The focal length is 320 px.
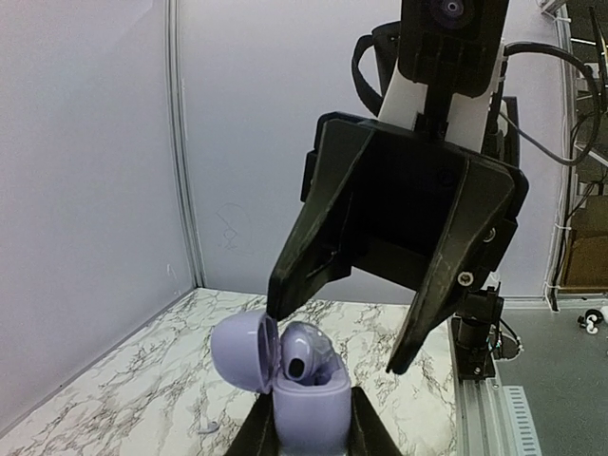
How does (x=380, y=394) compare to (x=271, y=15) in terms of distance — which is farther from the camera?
(x=271, y=15)

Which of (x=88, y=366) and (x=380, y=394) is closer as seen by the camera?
(x=380, y=394)

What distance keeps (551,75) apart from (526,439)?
0.73m

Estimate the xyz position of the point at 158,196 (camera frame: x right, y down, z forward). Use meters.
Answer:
(-0.420, -0.105, 0.817)

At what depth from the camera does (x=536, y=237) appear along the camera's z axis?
64.7 centimetres

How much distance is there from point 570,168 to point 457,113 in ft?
2.29

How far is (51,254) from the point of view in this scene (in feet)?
1.65

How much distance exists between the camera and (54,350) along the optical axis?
1.602 ft

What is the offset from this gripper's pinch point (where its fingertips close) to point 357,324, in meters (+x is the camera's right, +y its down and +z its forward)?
(0.104, 0.145, 0.591)

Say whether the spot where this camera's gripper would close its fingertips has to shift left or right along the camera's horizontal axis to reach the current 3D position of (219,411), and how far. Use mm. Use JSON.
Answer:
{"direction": "left", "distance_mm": 147}

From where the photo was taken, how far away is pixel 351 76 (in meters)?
0.68

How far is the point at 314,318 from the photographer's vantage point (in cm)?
72.3

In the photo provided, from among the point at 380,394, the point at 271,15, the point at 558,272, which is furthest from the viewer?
the point at 271,15

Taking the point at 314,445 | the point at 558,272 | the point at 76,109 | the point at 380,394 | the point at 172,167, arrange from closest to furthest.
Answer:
the point at 314,445 < the point at 380,394 < the point at 76,109 < the point at 558,272 < the point at 172,167

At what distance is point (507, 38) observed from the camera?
537mm

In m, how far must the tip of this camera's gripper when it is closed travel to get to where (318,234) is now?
0.05

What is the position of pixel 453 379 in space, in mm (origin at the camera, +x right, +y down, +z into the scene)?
(248, 251, 478)

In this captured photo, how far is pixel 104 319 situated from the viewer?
632 millimetres

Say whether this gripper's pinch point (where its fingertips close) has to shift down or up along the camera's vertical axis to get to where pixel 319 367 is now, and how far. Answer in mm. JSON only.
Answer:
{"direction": "up", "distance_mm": 18}

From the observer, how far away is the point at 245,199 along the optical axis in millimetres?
861

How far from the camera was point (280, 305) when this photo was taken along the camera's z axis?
3.39 inches

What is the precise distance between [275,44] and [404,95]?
2.380 feet

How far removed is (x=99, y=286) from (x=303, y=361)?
0.73m

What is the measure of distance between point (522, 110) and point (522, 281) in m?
0.42

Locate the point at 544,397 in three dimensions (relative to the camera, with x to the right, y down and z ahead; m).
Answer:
(0.388, 0.270, 0.384)

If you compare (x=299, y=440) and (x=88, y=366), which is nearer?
(x=299, y=440)

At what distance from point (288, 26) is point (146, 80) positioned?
1.323 feet
